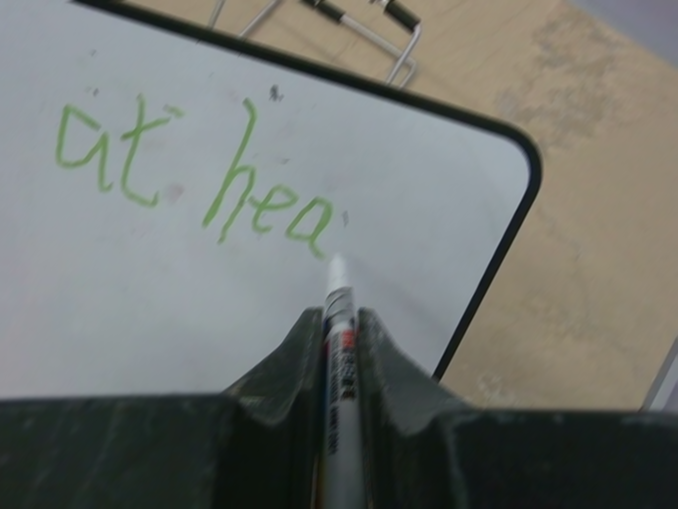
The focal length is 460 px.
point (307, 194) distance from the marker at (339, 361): 11.2 centimetres.
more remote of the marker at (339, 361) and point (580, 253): Point (580, 253).
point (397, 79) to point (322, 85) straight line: 26.3 centimetres.
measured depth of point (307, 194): 21.2 centimetres.
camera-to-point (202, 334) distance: 24.4 centimetres.
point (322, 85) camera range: 19.1 centimetres.
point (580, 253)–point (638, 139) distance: 13.3 centimetres.
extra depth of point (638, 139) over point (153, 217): 20.8 centimetres.
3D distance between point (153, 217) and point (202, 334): 6.7 centimetres.
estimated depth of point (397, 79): 42.9 centimetres.
